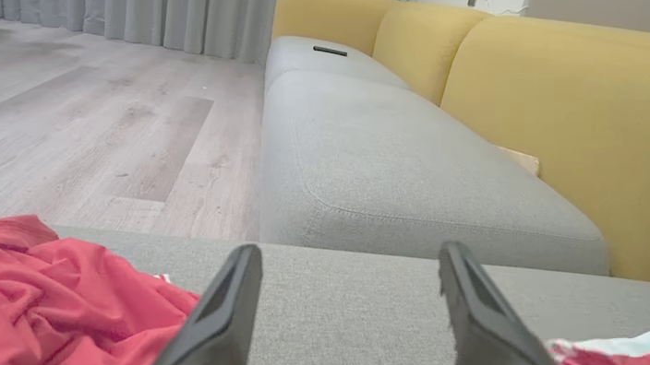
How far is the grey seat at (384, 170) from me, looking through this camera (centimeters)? 73.4 centimeters
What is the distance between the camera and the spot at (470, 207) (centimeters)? 69.6 centimeters
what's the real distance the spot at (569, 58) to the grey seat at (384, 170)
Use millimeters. 607 millimeters
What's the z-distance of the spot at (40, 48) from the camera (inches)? 105.2 inches
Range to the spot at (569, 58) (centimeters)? 102.4 centimeters
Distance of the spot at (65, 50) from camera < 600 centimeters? Yes
